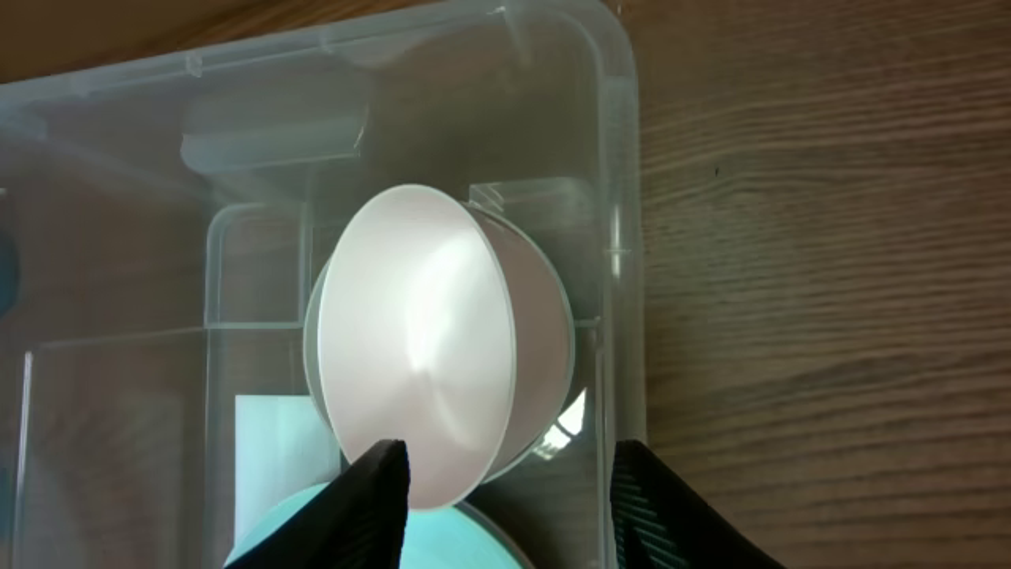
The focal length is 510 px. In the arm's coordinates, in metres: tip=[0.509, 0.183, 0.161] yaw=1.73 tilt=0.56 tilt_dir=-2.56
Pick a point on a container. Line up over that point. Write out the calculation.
Container: at (198, 160)
Spot straight below the gripper: (585, 378)
Offset right in the image ~ -0.148 m
Offset up in the image ~ 0.093 m
Image right, in the arm's axes = (cos(yaw), sin(yaw)) = (cos(1.73), sin(1.73)) = (-0.159, 0.987)
Image up, in the arm's axes = (-sin(yaw), cos(yaw)) = (-0.987, -0.159)
Move = offset right * image right + offset up * image up = -0.148 * (-0.159, 0.987) + 0.093 * (-0.987, -0.159) = (-0.068, -0.161) m
New position = tip + move = (0.509, 0.183) + (-0.068, -0.161) = (0.441, 0.022) m
Distance to move = sqrt((-0.068)**2 + (-0.161)**2) = 0.175 m
Lined up already (within 0.02 m)? 0.175 >= 0.02, so no
